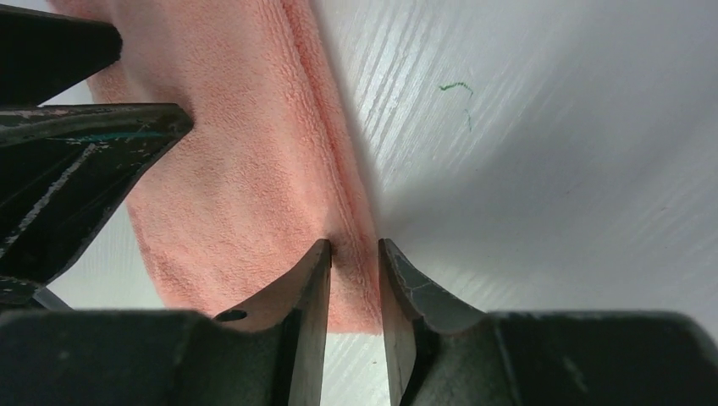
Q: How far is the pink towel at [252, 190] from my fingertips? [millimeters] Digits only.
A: 51
